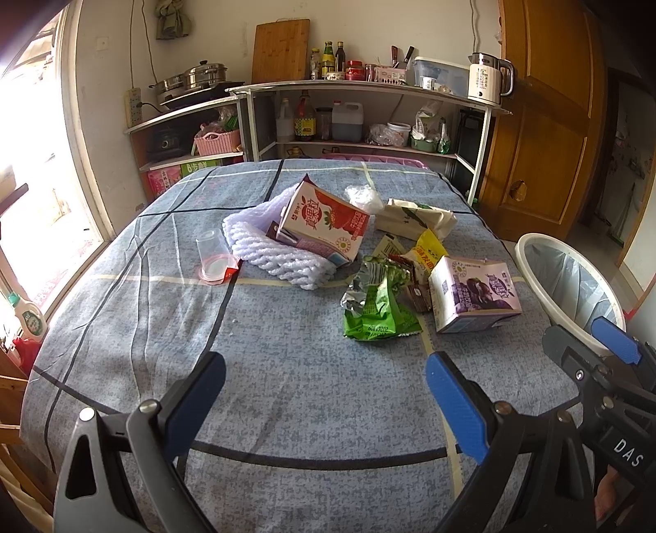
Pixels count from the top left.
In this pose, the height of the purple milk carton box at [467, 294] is 4 cm.
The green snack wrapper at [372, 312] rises 4 cm from the tabletop.
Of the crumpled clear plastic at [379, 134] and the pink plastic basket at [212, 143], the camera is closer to the pink plastic basket.
